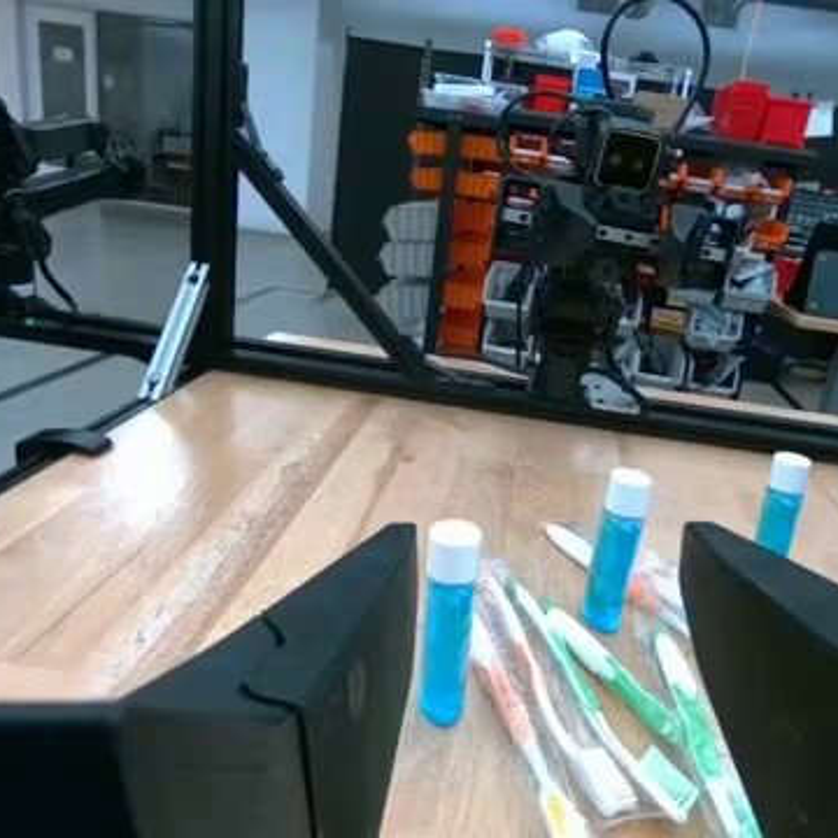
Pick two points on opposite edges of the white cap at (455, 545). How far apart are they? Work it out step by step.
Real size: about 2.7 cm
Edges: (455, 520), (455, 583)
Size in the image = 583 - 520 = 63 px
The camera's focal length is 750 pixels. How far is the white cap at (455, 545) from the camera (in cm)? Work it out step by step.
Depth = focal length * real size / size in the image = 750 * 2.7 / 63 = 32.1 cm
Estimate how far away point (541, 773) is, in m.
0.309
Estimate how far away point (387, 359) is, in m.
0.810
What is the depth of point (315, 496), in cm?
53.3
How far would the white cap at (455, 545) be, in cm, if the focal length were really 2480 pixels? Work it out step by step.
Depth = focal length * real size / size in the image = 2480 * 2.7 / 63 = 106.3 cm
